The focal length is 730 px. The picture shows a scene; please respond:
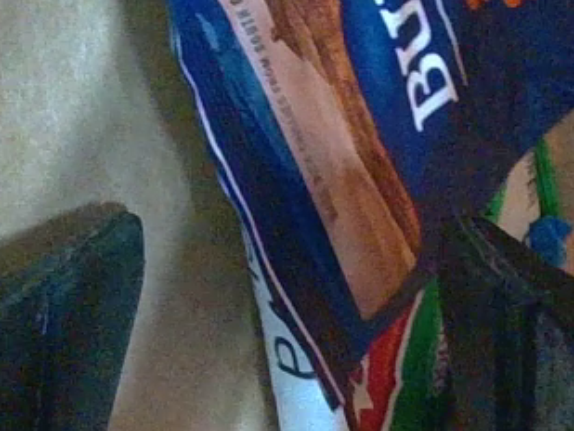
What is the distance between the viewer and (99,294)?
0.121m

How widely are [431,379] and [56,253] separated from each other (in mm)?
132

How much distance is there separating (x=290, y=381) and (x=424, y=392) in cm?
5.8

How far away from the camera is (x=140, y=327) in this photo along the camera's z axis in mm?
147

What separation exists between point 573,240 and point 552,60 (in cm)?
10.4

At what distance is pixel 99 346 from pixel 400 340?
3.58 inches

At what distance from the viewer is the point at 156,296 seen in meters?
0.150

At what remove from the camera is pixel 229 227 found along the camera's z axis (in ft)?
0.546

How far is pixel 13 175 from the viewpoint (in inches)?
4.74

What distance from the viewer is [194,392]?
0.160m

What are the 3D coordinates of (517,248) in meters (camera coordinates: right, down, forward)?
(0.037, 0.005, 0.116)

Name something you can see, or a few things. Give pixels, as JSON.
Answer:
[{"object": "packet", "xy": [366, 4]}]

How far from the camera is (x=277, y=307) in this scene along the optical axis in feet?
0.519

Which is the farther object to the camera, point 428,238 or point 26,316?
point 428,238

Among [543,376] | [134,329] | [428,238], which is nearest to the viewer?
[543,376]

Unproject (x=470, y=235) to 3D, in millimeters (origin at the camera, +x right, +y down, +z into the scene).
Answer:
(31, 3, 124)

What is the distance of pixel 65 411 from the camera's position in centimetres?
10.6

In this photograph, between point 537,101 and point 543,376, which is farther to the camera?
point 537,101
